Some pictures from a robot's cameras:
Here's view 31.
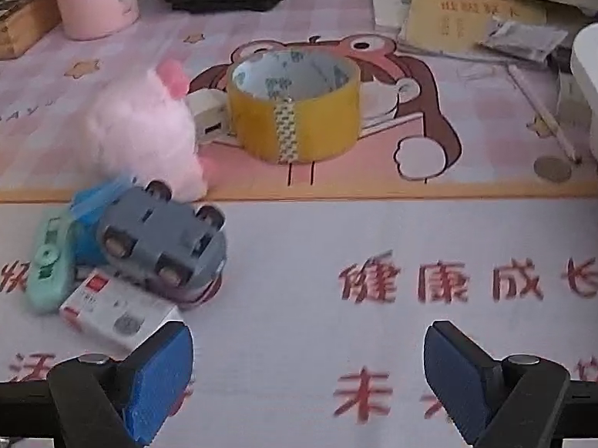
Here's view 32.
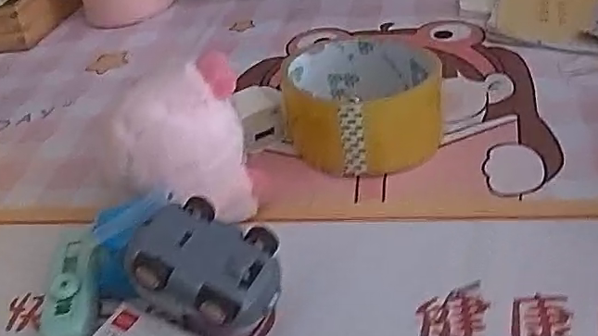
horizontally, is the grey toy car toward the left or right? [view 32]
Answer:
left
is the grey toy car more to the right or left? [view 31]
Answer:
left
